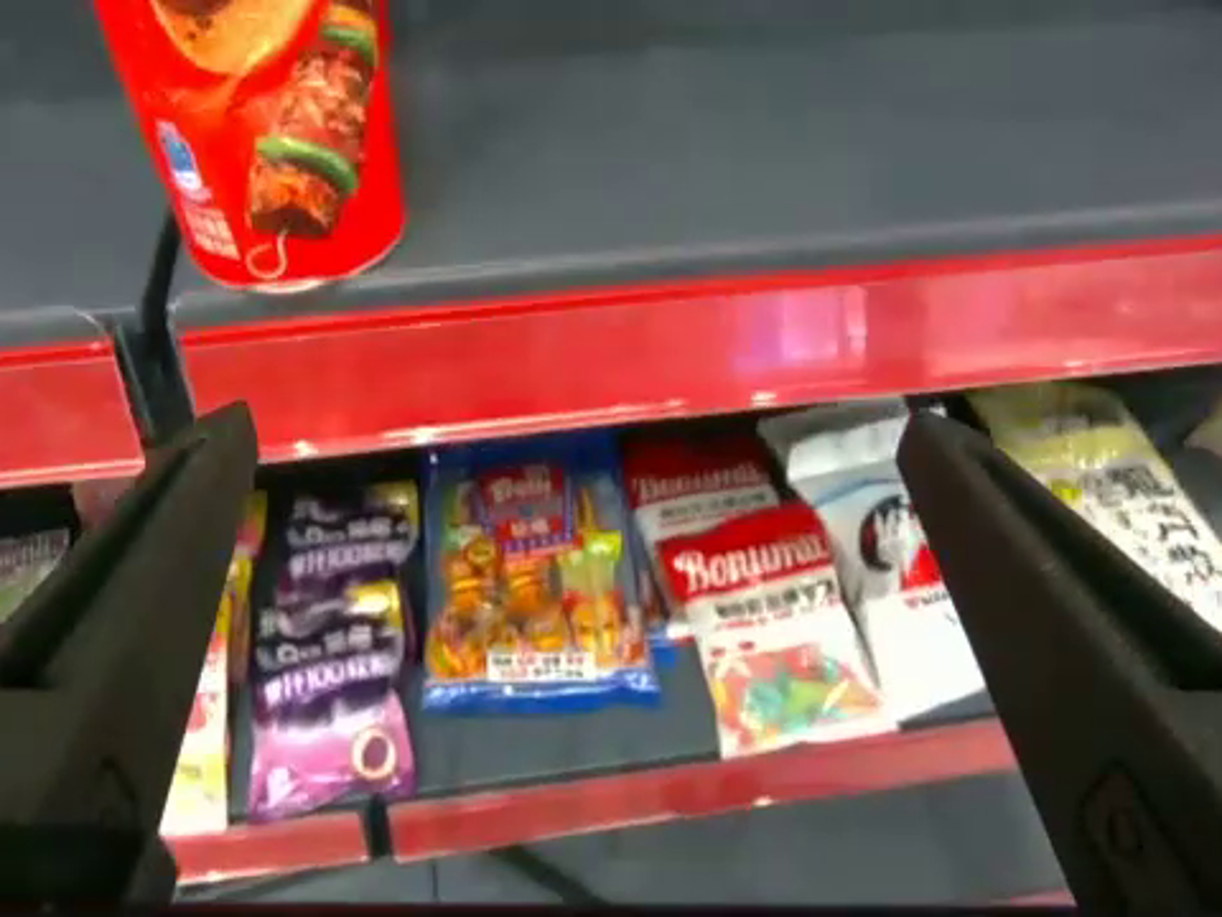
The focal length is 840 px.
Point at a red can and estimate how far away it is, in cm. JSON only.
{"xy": [258, 128], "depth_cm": 19.4}
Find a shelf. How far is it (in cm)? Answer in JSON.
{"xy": [777, 128], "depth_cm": 27.8}
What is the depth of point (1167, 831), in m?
0.074
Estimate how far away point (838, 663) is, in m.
0.571
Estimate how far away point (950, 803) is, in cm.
90.8
